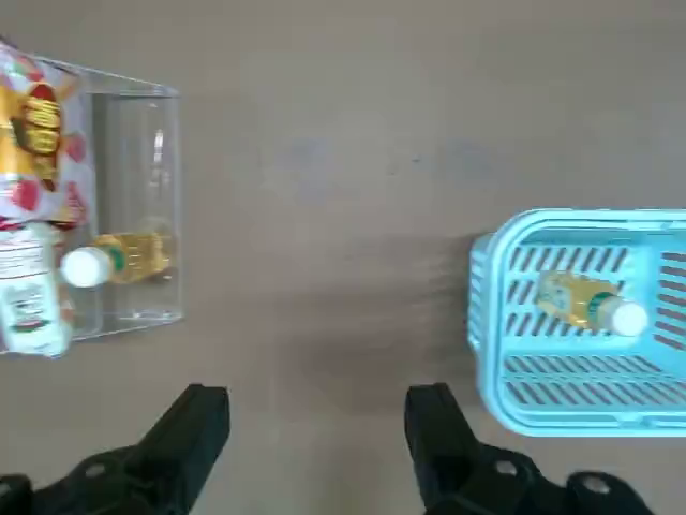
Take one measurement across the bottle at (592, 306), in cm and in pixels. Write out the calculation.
Physical span ~ 6.1 cm
Edges: (587, 328), (599, 280)
Span in the image = sqrt((599 - 587)**2 + (328 - 280)**2) = 49 px
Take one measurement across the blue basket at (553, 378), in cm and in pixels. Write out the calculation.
Physical span ~ 23.4 cm
Edges: (577, 209), (577, 436)
Span in the image = 436 - 209 = 227 px
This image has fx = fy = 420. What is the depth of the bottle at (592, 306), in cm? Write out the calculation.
Depth = focal length * physical span / span in the image = 420 * 6.1 / 49 = 52.3 cm
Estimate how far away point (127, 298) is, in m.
0.580
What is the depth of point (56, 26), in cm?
53.8
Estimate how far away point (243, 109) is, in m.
0.555
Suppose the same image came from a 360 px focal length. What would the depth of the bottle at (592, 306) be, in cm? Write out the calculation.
Depth = focal length * physical span / span in the image = 360 * 6.1 / 49 = 44.8 cm
